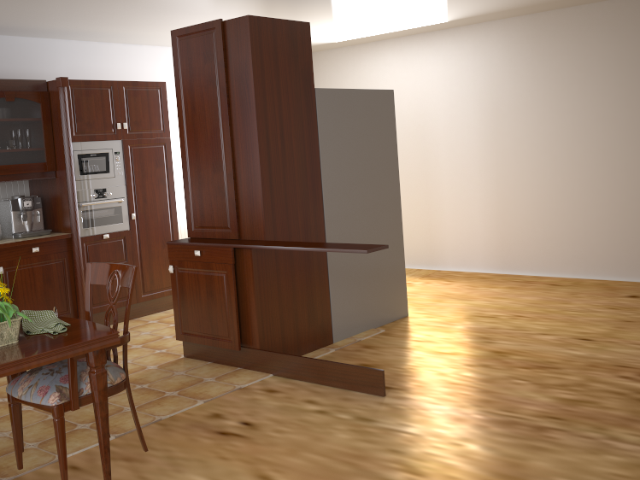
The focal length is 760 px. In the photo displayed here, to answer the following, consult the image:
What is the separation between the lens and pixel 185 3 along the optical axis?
535 centimetres

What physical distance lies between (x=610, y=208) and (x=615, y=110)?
0.87 m

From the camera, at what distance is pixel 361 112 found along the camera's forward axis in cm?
542

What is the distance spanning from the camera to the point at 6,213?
19.6 ft

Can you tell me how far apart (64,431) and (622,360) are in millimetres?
3119

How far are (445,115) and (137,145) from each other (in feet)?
10.1

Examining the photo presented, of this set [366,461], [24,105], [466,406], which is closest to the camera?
[366,461]

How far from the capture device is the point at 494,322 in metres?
5.51

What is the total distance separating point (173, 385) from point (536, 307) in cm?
289

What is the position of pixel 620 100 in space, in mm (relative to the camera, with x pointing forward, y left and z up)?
(6412, -2608, 1209)

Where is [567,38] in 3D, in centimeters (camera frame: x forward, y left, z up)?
(663, -223, 182)

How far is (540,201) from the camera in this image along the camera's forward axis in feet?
23.1

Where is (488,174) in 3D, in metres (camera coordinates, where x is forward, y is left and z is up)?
(7.36, -1.66, 0.64)

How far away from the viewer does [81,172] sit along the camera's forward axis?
20.0ft

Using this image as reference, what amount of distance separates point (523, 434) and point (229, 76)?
274 centimetres

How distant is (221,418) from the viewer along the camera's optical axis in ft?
13.1

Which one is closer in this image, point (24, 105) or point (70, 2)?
point (70, 2)

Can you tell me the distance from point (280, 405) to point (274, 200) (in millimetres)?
1315

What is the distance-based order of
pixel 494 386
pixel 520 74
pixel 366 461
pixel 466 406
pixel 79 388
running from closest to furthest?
pixel 79 388 < pixel 366 461 < pixel 466 406 < pixel 494 386 < pixel 520 74

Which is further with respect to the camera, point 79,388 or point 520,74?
point 520,74

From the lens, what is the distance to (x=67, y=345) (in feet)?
8.42

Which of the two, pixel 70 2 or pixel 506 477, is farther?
pixel 70 2

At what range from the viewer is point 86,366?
292 cm
